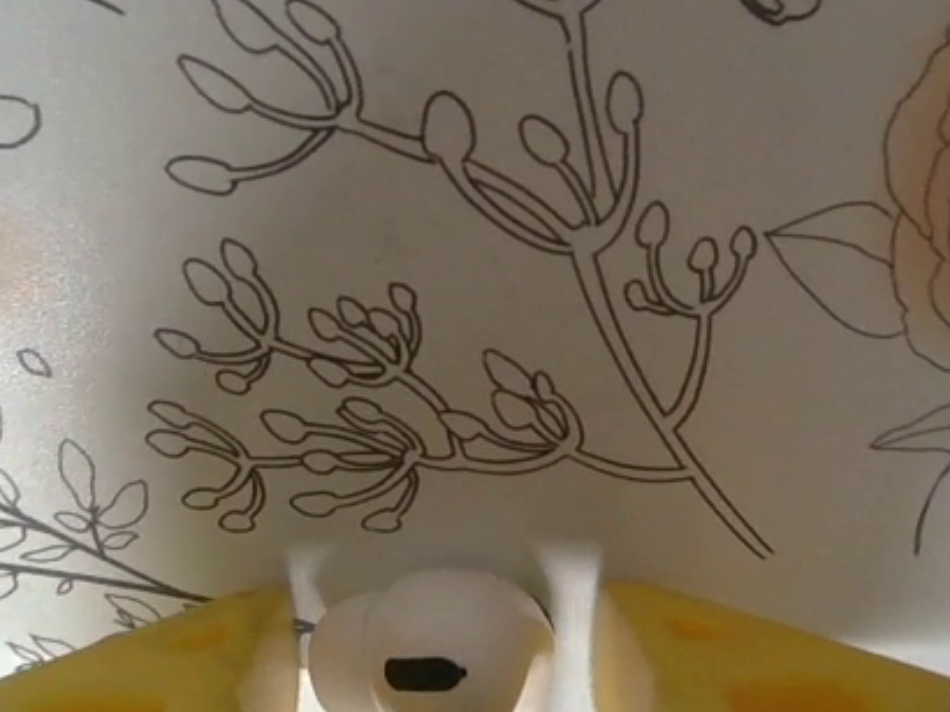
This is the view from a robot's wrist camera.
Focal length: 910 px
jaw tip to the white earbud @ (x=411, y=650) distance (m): 0.010
